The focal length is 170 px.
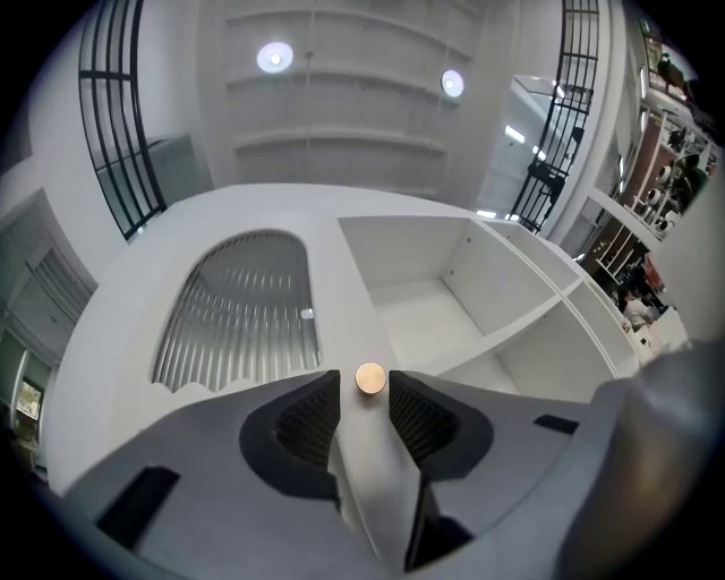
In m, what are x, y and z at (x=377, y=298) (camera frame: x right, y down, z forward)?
(0.039, 0.032, 0.502)

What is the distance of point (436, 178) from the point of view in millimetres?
4198

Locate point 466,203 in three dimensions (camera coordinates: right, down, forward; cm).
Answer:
(292.4, -244.1, 422.0)

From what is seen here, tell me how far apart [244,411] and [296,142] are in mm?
4500

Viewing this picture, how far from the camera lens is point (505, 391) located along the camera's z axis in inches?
12.77

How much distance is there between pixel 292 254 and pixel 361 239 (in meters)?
0.193

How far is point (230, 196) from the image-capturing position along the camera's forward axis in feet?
3.735

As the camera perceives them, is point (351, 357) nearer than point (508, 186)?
Yes

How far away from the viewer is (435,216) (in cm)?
39.6

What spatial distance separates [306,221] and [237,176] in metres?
4.582

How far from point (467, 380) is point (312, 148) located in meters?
4.508

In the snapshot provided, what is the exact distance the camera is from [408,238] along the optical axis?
0.419 m

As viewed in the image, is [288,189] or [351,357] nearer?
[351,357]

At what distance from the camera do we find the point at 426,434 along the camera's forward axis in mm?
62

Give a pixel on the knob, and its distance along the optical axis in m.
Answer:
[370, 380], 0.104 m

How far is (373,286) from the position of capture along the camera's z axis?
50.4 centimetres

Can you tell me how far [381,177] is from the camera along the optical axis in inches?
155.73
